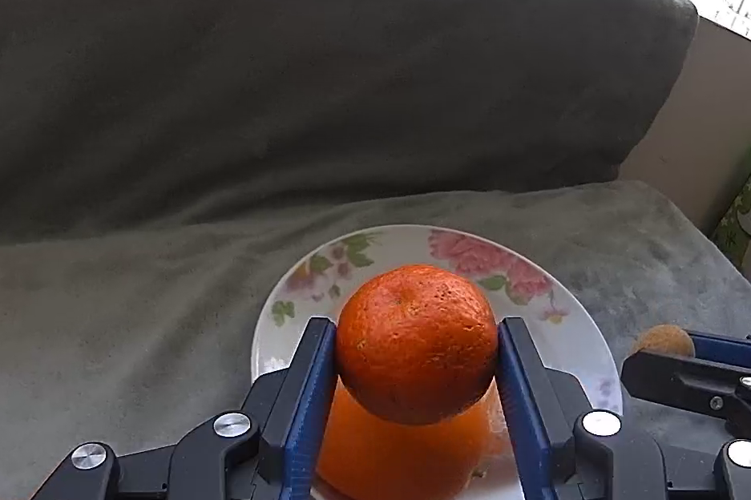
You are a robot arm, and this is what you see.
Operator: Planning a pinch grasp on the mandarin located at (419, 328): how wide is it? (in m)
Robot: 0.037
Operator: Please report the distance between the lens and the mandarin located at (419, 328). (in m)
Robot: 0.103
